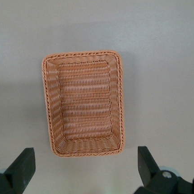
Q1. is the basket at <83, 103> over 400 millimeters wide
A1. no

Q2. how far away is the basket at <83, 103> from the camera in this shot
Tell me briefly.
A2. Around 601 millimeters.

